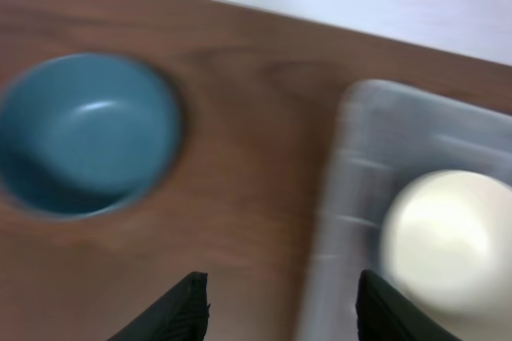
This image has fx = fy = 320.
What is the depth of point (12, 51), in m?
0.379
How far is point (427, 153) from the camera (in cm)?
32.3
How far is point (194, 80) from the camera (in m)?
0.396
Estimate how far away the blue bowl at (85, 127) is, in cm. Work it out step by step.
Real size ≈ 16.5 cm
Edges: (85, 53), (85, 216)
Size in the image = 216 − 53 = 163 px
Distance = focal length × real size ÷ size in the image = 320 × 16.5 ÷ 163 = 32.4 cm
